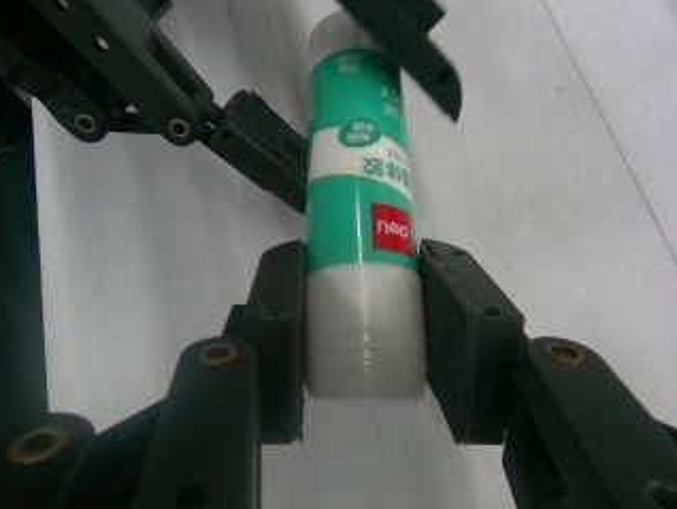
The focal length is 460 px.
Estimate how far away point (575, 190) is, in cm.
13.6
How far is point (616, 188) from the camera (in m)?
0.13
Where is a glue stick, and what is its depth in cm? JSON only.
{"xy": [362, 284], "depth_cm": 7.8}
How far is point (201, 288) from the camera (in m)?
0.15
